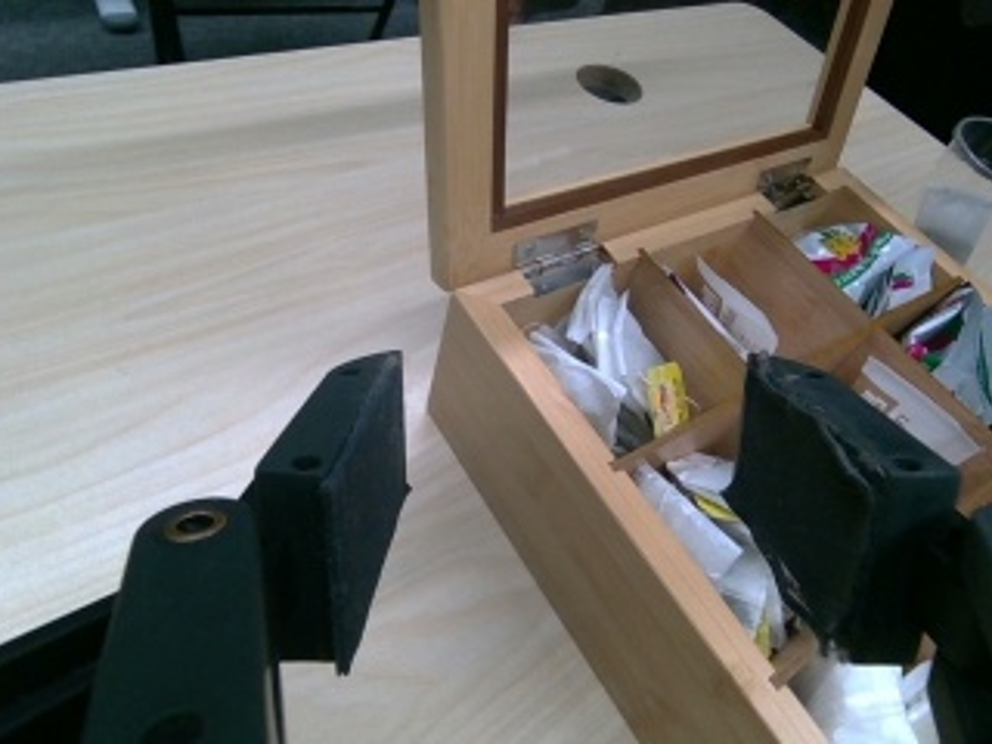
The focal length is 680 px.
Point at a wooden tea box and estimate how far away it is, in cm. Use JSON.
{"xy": [630, 131], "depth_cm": 25.6}
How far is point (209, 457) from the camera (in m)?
0.251
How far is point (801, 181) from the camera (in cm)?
31.9
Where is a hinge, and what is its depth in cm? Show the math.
Position in the image: (559, 255)
Edge pixels: (552, 238), (569, 284)
Size in the image = sqrt((569 - 552)^2 + (284 - 238)^2) = 49 px
Real size: about 1.8 cm
Depth = focal length * real size / size in the image = 680 * 1.8 / 49 = 25.0 cm
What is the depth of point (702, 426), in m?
0.222
